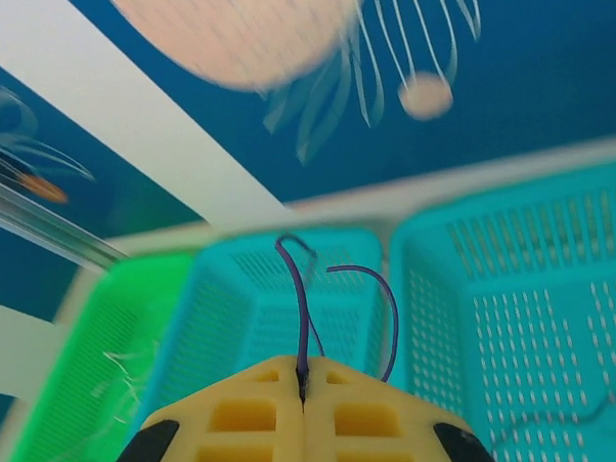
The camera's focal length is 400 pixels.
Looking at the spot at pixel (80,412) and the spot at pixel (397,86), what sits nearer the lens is the spot at pixel (397,86).
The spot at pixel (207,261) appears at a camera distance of fifty-two centimetres.
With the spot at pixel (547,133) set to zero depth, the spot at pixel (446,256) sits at nine centimetres.
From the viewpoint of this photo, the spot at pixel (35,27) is thirty centimetres away.
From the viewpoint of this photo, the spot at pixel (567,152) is thirty-one centimetres away.
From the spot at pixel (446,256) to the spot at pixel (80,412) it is fifty-eight centimetres.
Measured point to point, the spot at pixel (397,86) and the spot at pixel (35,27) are twenty-seven centimetres apart.
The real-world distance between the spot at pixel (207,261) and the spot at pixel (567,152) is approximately forty centimetres.
